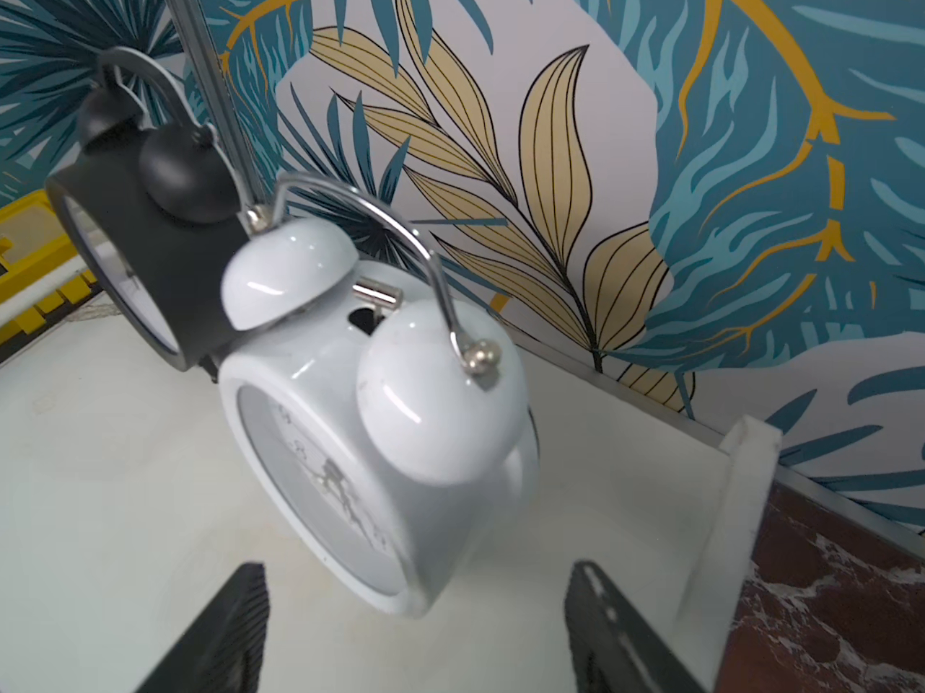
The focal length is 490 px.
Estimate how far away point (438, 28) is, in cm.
48.9
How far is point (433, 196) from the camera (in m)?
0.630
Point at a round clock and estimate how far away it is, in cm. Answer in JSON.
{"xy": [374, 382], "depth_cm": 9.6}
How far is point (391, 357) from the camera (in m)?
0.096
